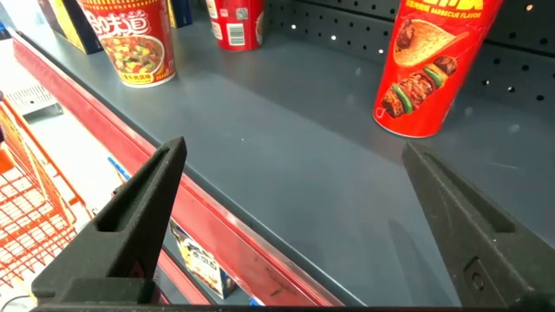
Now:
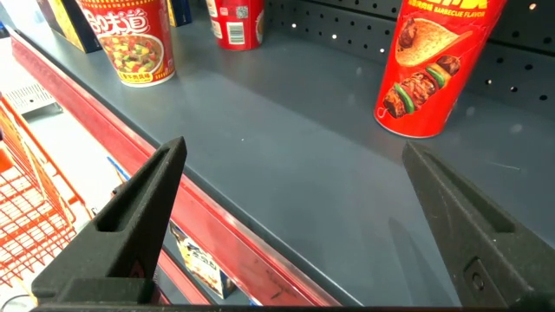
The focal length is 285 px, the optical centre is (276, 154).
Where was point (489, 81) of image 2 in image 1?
[487, 82]
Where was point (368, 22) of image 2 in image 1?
[367, 23]
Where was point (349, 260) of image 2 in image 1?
[348, 258]
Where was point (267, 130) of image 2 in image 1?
[267, 130]
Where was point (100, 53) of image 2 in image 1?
[101, 54]
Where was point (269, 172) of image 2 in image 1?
[269, 172]
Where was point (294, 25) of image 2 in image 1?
[294, 26]
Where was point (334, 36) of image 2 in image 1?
[333, 37]
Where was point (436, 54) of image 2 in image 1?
[433, 54]
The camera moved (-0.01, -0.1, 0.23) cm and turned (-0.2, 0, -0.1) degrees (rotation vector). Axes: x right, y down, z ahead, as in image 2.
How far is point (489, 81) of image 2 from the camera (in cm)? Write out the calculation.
Match in image 1: (487, 82)
Lens distortion: small
Corrected for the turn = (487, 82) rotated by (0.2, 0, 0.1) degrees = (487, 81)
Parallax in x = 487 - 489 = -2 px, too small to triangulate
Estimated depth ≈ 29.5 cm
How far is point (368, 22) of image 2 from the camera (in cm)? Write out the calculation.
Match in image 1: (367, 23)
Lens distortion: small
Corrected for the turn = (367, 23) rotated by (0.2, 0, 0.1) degrees = (367, 22)
Parallax in x = 367 - 368 = -1 px, too small to triangulate
Estimated depth ≈ 35.0 cm
